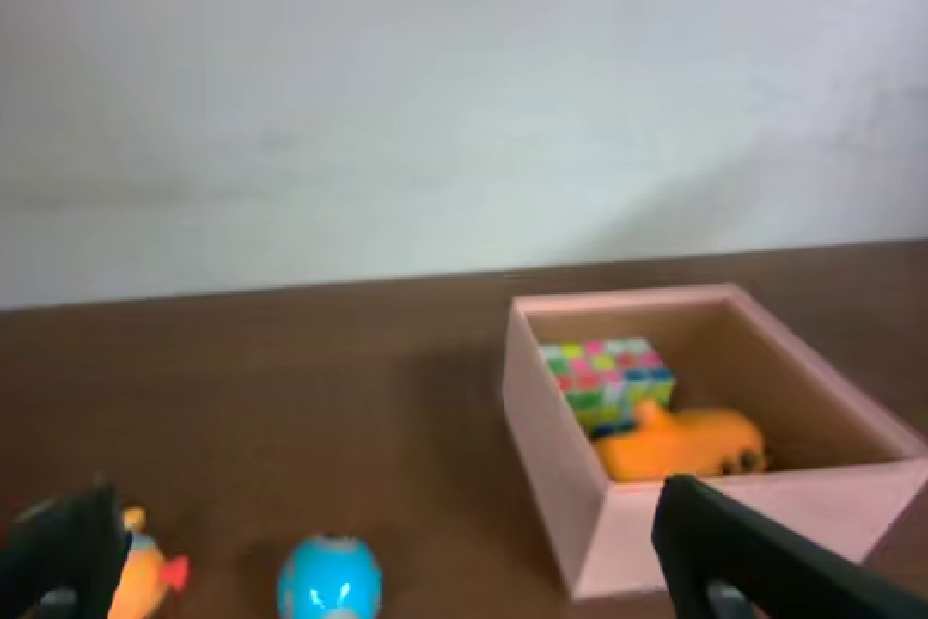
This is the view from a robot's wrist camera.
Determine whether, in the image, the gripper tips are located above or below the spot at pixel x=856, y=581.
above
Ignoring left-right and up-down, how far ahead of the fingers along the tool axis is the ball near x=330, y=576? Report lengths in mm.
133 millimetres
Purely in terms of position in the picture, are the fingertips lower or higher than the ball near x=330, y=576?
higher
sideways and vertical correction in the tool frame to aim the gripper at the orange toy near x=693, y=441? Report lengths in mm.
right 193 millimetres / down 162 millimetres
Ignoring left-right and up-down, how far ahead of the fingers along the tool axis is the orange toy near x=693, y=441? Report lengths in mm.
216 millimetres
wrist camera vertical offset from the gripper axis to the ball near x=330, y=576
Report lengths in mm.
down 185 millimetres
